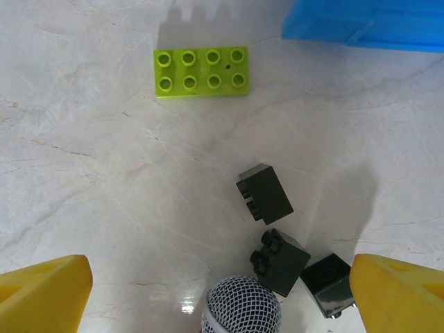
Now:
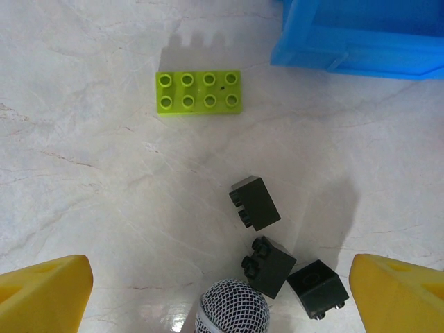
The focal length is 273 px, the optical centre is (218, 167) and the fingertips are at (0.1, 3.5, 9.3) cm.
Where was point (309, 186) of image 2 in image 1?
[324, 175]
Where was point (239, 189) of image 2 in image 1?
[248, 179]
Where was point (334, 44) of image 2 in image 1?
[357, 10]
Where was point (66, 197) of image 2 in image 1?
[61, 189]
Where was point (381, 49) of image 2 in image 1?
[413, 15]
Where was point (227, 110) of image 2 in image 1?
[234, 92]
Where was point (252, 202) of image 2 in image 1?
[262, 193]
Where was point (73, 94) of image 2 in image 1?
[64, 77]
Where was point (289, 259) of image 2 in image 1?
[302, 254]
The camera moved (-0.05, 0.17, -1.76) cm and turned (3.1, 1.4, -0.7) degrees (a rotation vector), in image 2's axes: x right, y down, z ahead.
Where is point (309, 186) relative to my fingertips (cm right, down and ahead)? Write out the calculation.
In image 1: (324, 175)
Lens distortion: small
With the camera's turn undone = (324, 175) rotated by (-3.1, -1.4, 0.7) degrees = (317, 191)
Shift in x = 317 - 309 = 8 px, too small to triangulate
Depth ≈ 21.7 cm
Right of the camera = (x - centre x) × depth / focal length = (309 - 218) × 21.7 / 273 = 7.2 cm
Down from the camera = (y - centre y) × depth / focal length = (186 - 167) × 21.7 / 273 = 1.5 cm
Offset = (right, down, depth) - fingertips = (7.2, 1.5, 21.7) - (0.1, 3.5, 9.3) = (7.1, -2.0, 12.4) cm
Is that point where the fingertips would close? no
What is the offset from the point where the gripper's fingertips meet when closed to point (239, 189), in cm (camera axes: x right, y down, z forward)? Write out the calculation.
In image 1: (248, 179)
Lens distortion: small
With the camera's turn undone = (248, 179) rotated by (-3.1, -1.4, 0.7) degrees = (241, 194)
Shift in y = 194 - 189 = 5 px, too small to triangulate
Depth ≈ 18.4 cm
Right of the camera = (x - centre x) × depth / focal length = (239 - 218) × 18.4 / 273 = 1.4 cm
Down from the camera = (y - centre y) × depth / focal length = (189 - 167) × 18.4 / 273 = 1.5 cm
Offset = (right, down, depth) - fingertips = (1.4, 1.5, 18.4) - (0.1, 3.5, 9.3) = (1.3, -2.0, 9.1) cm
Is that point where the fingertips would close? no
